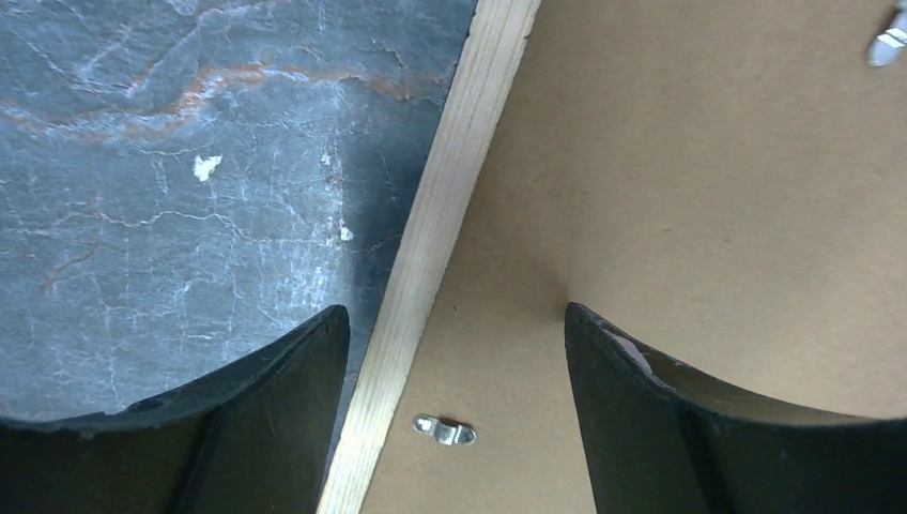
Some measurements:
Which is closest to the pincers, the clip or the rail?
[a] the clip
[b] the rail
b
